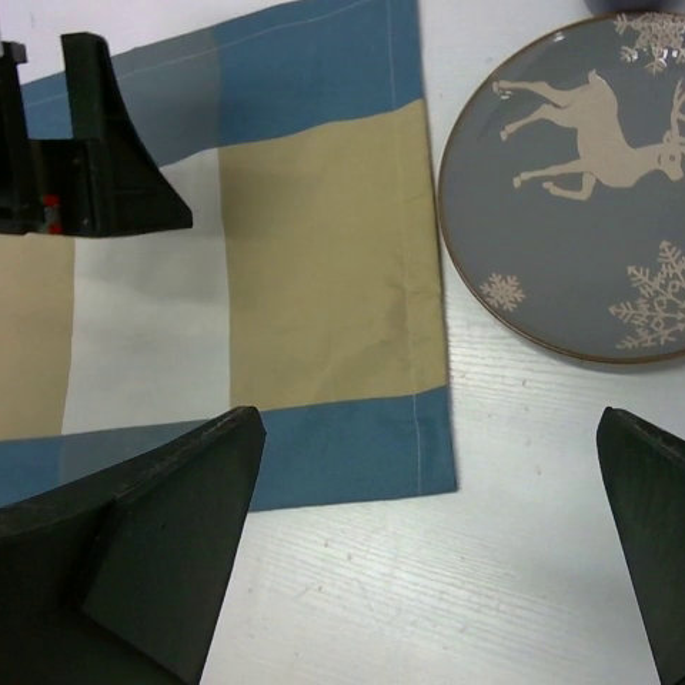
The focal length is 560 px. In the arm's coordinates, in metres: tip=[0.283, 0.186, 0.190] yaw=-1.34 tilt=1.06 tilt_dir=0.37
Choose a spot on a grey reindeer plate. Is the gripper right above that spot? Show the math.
Grey reindeer plate: at (635, 171)
Where the gripper would land: (509, 433)
Gap right in the picture ~ 0.080 m
Gap up in the picture ~ 0.153 m
Picture right, in the arm's axes = (cos(yaw), sin(yaw)) = (cos(-1.34), sin(-1.34)) = (0.229, -0.973)
Picture up, in the arm's axes = (-sin(yaw), cos(yaw)) = (0.973, 0.229)
Move = gap right * picture right + gap up * picture up = 0.080 * (0.229, -0.973) + 0.153 * (0.973, 0.229) = (0.167, -0.043) m
Target = tip + move = (0.283, 0.186) + (0.167, -0.043) = (0.450, 0.143) m
Distance to move = sqrt(0.167**2 + (-0.043)**2) = 0.172 m
Lined up (within 0.02 m)? 0.172 >= 0.02, so no
